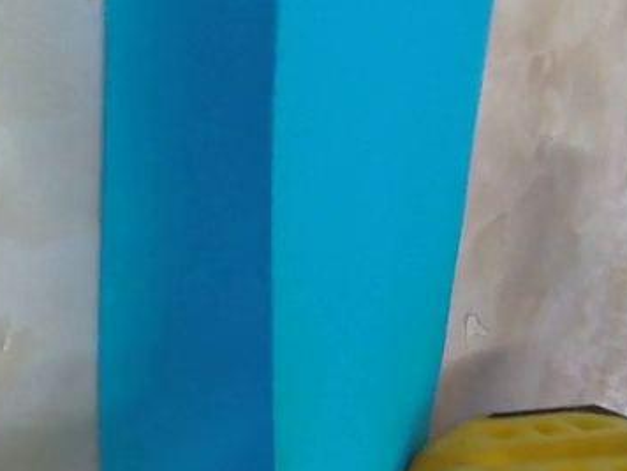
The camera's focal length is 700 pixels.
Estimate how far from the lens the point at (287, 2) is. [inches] About 4 in.
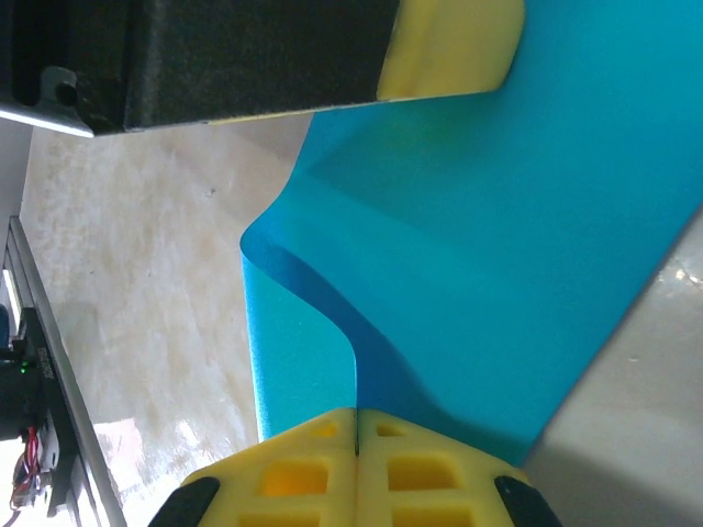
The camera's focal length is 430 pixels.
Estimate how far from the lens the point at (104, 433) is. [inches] About 10 in.
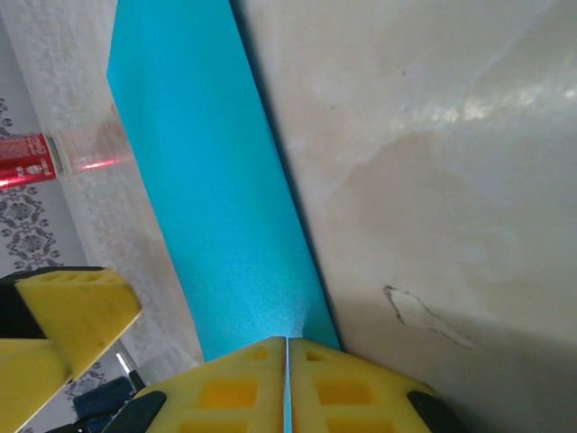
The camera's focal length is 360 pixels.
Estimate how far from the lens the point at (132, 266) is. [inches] About 11 in.
